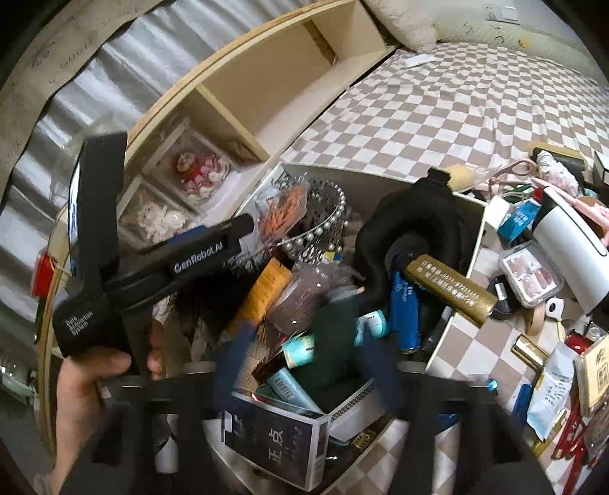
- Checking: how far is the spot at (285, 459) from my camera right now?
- 11.4 cm
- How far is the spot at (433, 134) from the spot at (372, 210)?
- 26.0 cm
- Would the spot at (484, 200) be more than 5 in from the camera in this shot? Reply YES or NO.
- YES
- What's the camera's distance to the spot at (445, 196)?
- 16.4 cm
